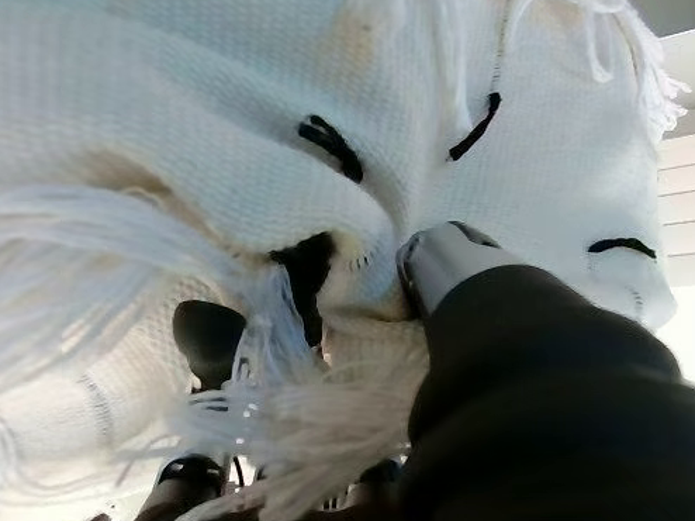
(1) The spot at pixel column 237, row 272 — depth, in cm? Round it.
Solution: ~10 cm
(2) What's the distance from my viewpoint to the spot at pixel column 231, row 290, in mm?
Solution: ~101 mm
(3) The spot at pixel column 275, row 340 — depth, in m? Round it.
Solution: ~0.10 m
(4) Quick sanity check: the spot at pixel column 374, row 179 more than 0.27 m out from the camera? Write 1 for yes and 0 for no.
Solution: 0
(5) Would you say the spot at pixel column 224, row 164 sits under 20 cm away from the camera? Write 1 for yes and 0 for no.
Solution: 1
